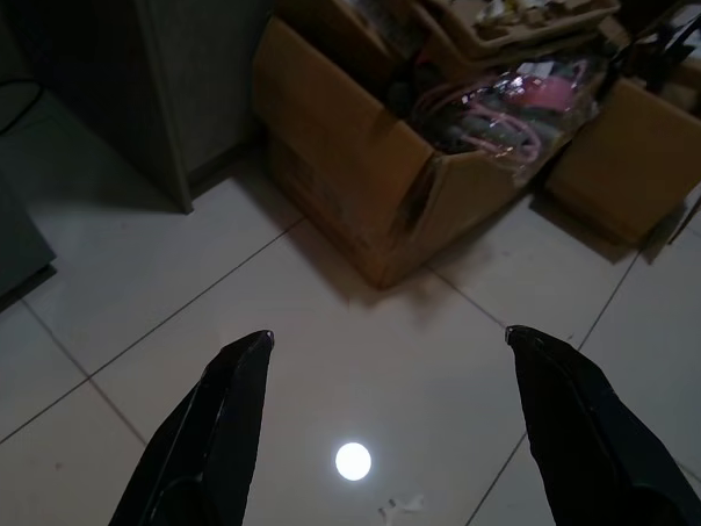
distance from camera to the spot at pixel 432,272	890 millimetres.
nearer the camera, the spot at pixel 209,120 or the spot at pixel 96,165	The spot at pixel 209,120.
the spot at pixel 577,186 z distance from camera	914 millimetres.
